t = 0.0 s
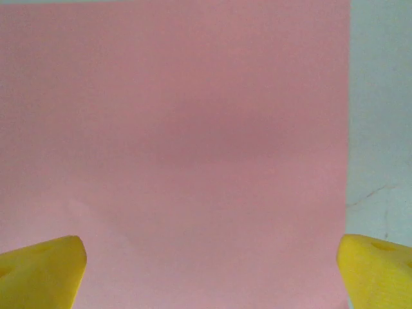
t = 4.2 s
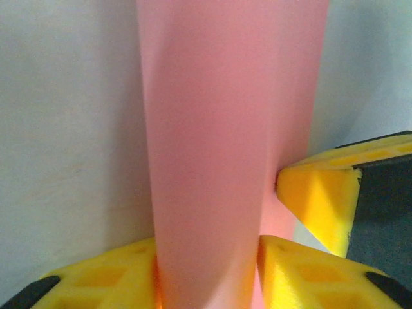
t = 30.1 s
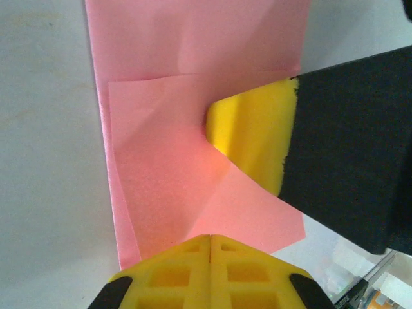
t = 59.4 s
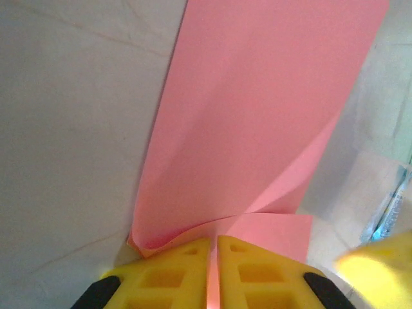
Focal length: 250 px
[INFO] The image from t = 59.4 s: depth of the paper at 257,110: 8.5 cm
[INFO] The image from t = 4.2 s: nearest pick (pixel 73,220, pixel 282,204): Pixel 73,220
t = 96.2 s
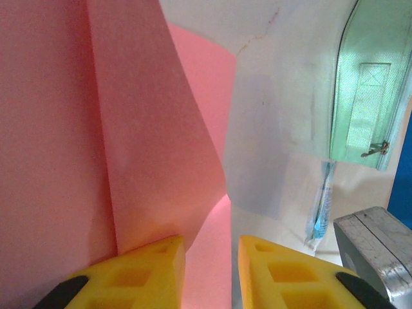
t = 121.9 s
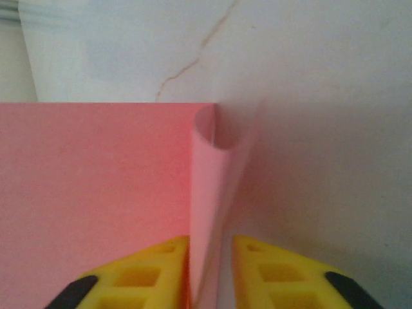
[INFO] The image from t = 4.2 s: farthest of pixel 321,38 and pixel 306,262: Pixel 321,38
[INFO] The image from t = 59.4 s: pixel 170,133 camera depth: 6.4 cm
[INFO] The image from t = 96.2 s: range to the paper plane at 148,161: 7.6 cm
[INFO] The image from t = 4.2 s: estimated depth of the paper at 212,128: 6.4 cm
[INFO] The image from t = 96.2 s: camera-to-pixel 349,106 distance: 37.5 cm
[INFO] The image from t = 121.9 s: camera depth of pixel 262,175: 9.9 cm
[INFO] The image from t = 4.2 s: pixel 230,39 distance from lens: 6.1 cm
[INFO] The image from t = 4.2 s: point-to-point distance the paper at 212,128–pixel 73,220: 4.8 cm
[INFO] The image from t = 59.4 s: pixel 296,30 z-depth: 8.4 cm
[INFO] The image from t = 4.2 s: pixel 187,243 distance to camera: 7.0 cm
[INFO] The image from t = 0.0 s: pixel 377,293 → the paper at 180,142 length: 9.9 cm
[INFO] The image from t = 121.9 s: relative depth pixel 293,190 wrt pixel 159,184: -2.1 cm
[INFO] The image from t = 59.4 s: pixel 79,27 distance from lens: 4.2 cm
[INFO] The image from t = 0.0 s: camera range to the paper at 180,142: 13.3 cm
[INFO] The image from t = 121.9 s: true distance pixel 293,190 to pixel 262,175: 1.4 cm
